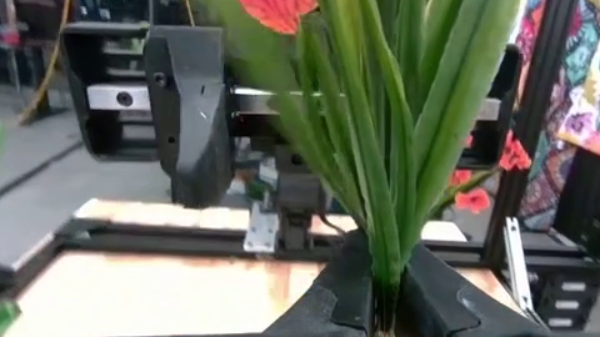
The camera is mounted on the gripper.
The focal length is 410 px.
[request] What's the depth of the point at <573, 102> in this frame (m)? Leave out the unit.
[reply] 2.35
[request] Need depth of the point at <24, 39> from the camera. Answer in m. Leave out the unit.
[reply] 3.88
[request] Depth to the point at <499, 132>, please. Answer in m. Leave out the unit.
[reply] 0.17
[request] What's the camera's distance to the point at <559, 172> (m)? Leave out the unit.
[reply] 2.47
